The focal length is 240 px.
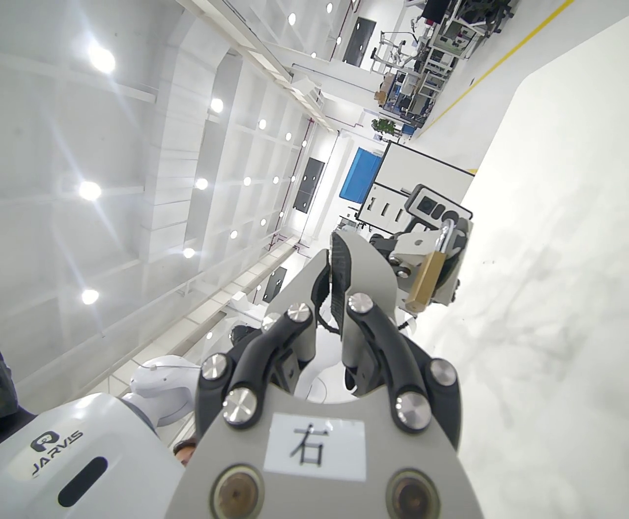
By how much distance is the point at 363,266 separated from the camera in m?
0.100

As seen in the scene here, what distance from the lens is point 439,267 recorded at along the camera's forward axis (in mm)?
138

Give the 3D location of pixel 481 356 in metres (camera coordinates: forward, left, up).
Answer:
(0.295, -0.205, -0.144)

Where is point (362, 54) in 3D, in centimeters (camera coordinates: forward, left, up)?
(540.8, -96.7, 442.2)

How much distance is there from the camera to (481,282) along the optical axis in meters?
0.356

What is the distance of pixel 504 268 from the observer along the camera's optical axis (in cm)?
31.9

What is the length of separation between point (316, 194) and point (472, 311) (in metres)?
6.140

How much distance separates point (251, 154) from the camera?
4.844m

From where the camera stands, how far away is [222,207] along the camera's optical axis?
4.668m

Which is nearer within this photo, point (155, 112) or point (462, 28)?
point (155, 112)

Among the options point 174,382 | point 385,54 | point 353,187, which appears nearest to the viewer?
point 174,382

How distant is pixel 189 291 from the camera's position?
15.022ft

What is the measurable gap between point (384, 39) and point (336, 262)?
22.288 ft

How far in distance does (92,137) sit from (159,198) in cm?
106.9

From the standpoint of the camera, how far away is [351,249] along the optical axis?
10.7cm

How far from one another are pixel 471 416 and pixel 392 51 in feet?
21.514

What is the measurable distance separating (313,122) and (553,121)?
6.535m

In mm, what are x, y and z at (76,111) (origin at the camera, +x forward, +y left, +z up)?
(2130, 2475, 1331)

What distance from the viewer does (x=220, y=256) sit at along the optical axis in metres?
5.124

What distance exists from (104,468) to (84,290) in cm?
380.6

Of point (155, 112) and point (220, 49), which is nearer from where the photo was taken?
point (155, 112)

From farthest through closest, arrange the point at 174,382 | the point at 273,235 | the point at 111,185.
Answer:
1. the point at 273,235
2. the point at 111,185
3. the point at 174,382
